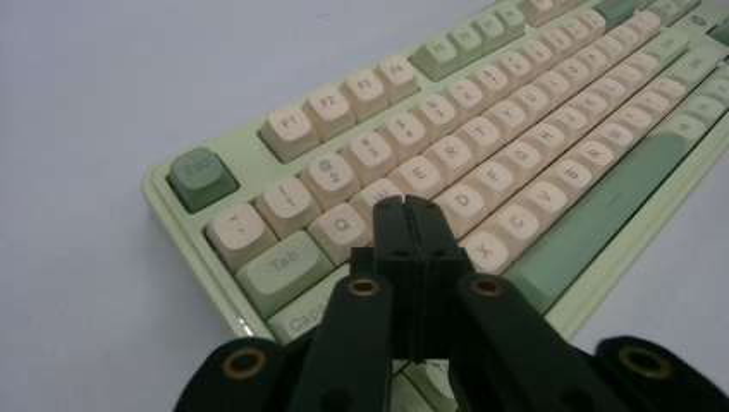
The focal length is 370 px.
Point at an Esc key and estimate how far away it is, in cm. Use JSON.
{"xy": [202, 177], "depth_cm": 12.8}
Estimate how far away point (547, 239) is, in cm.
13.8
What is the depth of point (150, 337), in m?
0.134
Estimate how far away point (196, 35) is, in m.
0.234
